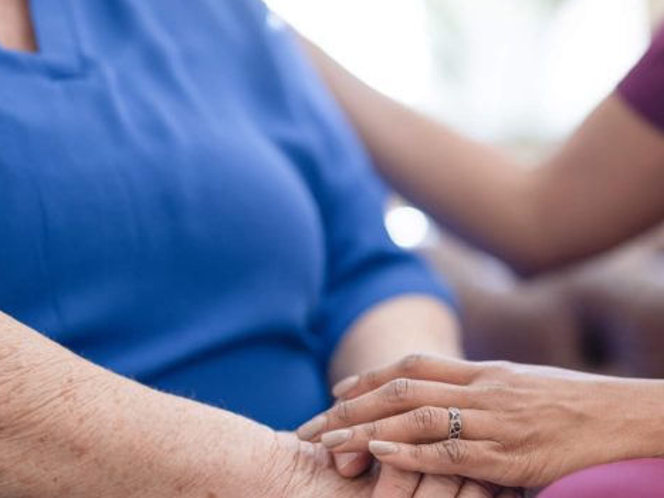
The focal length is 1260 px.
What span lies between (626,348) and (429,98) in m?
1.17

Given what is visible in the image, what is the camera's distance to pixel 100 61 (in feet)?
3.64

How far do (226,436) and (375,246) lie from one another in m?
0.39

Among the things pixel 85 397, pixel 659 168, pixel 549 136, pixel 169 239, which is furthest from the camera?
pixel 549 136

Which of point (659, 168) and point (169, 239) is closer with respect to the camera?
point (169, 239)

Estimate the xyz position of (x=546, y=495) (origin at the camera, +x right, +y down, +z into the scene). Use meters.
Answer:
(0.14, 0.16, 0.80)

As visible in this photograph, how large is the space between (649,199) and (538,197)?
119 mm

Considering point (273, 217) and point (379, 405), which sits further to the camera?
point (273, 217)

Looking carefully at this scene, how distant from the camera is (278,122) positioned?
1230 mm

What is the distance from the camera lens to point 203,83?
119 centimetres

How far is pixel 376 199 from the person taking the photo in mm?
1286

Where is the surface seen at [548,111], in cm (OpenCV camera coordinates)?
(44, -28, 256)

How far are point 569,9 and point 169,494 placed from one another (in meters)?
1.94

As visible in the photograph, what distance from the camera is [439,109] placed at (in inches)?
102

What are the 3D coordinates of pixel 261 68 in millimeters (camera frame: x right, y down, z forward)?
(-69, -178, 1261)

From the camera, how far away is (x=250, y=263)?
1.11 metres

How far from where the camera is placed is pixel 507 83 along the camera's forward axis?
8.45ft

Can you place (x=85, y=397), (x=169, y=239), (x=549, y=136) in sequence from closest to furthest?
(x=85, y=397)
(x=169, y=239)
(x=549, y=136)

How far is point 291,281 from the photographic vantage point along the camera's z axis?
1.15m

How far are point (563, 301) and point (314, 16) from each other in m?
1.13

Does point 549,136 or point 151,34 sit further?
point 549,136

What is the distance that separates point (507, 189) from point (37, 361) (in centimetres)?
63

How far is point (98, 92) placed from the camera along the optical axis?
1083 mm
